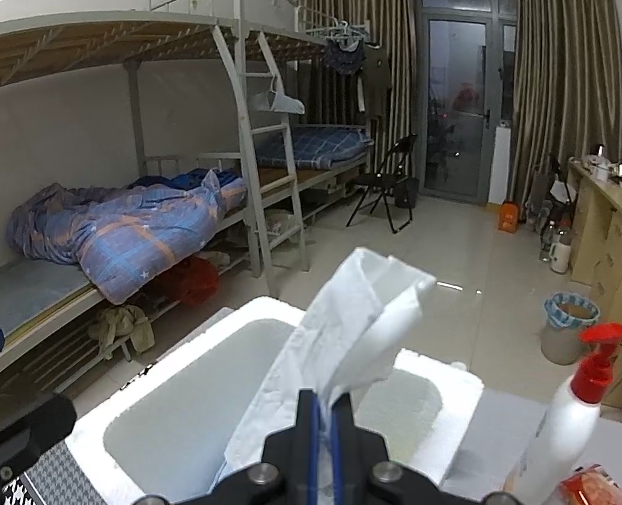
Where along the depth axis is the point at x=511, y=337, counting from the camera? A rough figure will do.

Roughly 1.6 meters.

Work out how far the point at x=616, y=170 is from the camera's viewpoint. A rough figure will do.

Roughly 1.9 meters.

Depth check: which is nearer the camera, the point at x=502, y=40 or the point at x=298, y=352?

The point at x=298, y=352.

